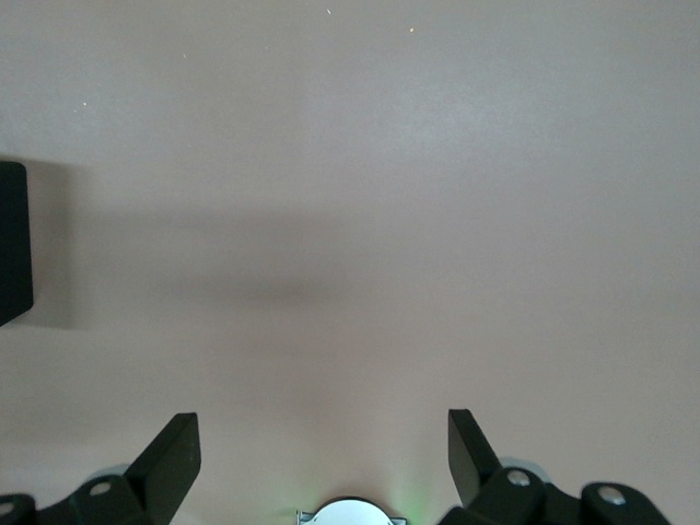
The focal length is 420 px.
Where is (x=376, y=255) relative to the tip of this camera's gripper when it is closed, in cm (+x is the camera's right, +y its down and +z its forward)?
(4.5, -7.3, 45.0)

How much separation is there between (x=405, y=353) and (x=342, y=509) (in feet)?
0.951

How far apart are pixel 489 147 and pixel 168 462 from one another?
1.808 ft

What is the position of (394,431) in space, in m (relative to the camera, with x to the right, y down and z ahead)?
(0.067, 0.271, 0.685)

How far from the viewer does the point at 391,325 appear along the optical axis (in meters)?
0.639

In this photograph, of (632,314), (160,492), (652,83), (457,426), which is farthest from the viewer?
(632,314)

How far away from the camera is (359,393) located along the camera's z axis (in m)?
0.669

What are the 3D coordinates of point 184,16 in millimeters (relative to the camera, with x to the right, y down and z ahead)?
(-219, -321, 545)

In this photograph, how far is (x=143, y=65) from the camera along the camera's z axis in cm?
56.1

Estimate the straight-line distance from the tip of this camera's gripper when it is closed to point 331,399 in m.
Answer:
0.534

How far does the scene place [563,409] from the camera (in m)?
0.663

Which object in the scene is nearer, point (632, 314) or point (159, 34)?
point (159, 34)

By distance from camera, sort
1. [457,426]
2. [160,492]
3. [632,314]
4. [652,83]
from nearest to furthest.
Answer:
[160,492] → [457,426] → [652,83] → [632,314]

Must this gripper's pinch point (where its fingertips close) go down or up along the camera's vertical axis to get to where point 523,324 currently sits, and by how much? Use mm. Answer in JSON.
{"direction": "down", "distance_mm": 30}

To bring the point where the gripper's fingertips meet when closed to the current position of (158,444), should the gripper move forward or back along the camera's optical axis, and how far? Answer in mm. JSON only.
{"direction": "back", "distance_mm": 37}

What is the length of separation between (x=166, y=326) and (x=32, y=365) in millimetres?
243

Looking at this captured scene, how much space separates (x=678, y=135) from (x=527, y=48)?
23.4 centimetres

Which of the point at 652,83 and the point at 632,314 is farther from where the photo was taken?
the point at 632,314

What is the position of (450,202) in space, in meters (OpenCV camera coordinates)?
(0.136, -0.086, 0.591)

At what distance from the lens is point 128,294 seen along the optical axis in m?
0.644

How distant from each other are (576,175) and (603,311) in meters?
0.206

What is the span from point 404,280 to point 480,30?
1.134ft

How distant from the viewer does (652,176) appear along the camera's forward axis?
0.572 m

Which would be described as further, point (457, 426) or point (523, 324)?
point (523, 324)

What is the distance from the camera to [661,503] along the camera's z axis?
0.698 m

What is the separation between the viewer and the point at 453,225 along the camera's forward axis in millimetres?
599

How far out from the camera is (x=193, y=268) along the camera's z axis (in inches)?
24.77
